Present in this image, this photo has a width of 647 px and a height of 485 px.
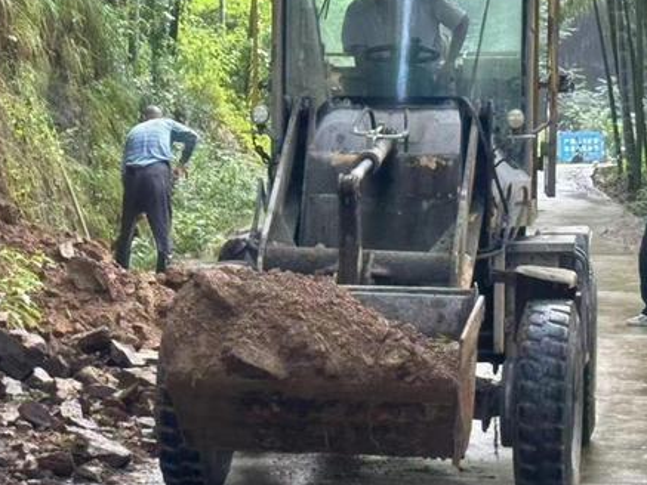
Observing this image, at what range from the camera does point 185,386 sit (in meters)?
6.41

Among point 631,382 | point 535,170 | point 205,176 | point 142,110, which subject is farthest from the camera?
point 205,176

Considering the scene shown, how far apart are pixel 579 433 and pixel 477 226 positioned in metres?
1.04

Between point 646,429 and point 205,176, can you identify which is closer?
point 646,429

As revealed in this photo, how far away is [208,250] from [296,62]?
8834mm

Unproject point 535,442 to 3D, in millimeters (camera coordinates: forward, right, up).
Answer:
(6817, 853, -809)

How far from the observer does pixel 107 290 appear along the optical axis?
36.6ft

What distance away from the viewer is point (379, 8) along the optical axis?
8184mm

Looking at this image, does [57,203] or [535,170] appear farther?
[57,203]

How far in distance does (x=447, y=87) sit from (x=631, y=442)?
2.06 m

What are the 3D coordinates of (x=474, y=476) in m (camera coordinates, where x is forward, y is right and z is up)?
(7.88, 0.70, -1.10)

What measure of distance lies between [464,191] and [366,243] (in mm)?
508

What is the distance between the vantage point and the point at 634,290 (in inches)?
587

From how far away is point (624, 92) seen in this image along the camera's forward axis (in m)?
23.8

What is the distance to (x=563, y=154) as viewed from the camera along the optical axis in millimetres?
40673

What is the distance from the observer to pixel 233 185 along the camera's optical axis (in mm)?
20755

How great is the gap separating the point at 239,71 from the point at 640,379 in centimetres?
1846

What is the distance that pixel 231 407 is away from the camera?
21.1 ft

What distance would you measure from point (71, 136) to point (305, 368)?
9.90 m

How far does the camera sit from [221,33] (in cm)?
2859

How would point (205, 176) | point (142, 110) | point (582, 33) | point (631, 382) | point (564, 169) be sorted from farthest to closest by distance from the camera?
1. point (582, 33)
2. point (564, 169)
3. point (205, 176)
4. point (142, 110)
5. point (631, 382)

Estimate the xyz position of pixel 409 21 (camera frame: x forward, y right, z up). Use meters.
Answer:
(8.16, 0.41, 1.07)
